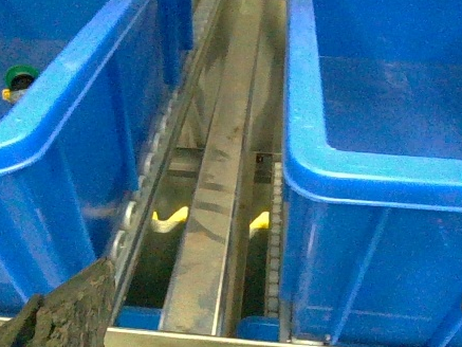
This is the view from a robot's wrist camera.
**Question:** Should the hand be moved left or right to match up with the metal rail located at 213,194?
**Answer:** left

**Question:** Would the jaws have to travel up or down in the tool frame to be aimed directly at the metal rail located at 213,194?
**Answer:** down

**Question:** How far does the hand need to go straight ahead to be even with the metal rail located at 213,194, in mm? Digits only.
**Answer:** 242

